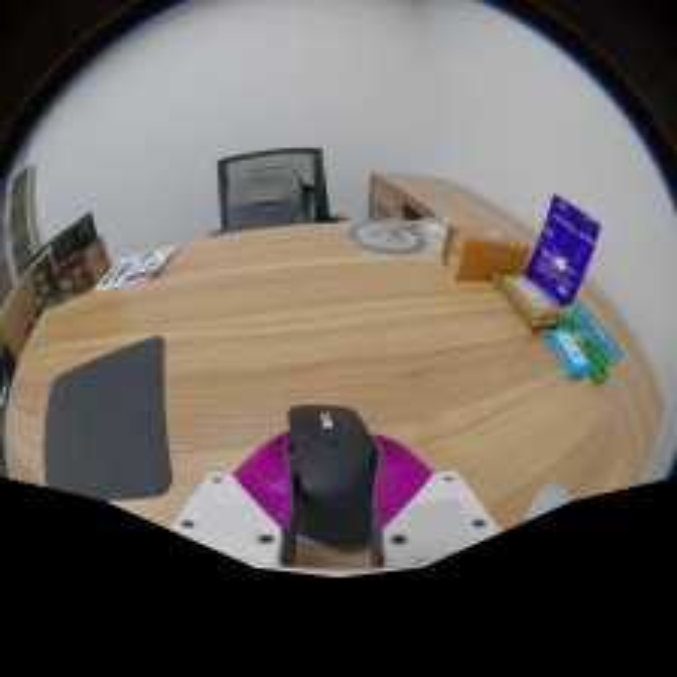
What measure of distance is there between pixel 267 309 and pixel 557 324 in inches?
17.16

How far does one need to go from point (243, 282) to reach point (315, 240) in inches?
7.00

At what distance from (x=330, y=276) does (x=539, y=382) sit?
322mm

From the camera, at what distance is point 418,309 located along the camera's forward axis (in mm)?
334

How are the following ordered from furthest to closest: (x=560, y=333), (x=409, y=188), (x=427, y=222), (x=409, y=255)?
(x=409, y=188), (x=427, y=222), (x=409, y=255), (x=560, y=333)

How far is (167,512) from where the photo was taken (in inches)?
5.62

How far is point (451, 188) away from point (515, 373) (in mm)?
1100

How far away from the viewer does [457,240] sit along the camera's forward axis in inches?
14.45

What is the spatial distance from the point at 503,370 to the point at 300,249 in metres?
0.37

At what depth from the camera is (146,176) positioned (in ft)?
3.57

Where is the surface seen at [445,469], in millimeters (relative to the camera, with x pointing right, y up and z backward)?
(89, -111, -188)

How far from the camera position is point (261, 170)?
76.7 cm

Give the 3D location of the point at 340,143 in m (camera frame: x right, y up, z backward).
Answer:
(0.006, 1.159, -1.269)

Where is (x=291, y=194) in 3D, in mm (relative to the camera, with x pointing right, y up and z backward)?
(-165, 496, -817)

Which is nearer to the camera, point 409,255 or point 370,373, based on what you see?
point 370,373

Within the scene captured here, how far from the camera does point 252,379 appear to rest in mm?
249

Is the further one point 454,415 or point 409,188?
point 409,188

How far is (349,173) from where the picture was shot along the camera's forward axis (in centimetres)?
141.8

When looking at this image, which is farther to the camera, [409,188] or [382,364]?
[409,188]

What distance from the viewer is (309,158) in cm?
87.3

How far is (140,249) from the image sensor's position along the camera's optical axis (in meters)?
1.42

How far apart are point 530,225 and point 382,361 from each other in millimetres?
975

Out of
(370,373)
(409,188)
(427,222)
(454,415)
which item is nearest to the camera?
(454,415)
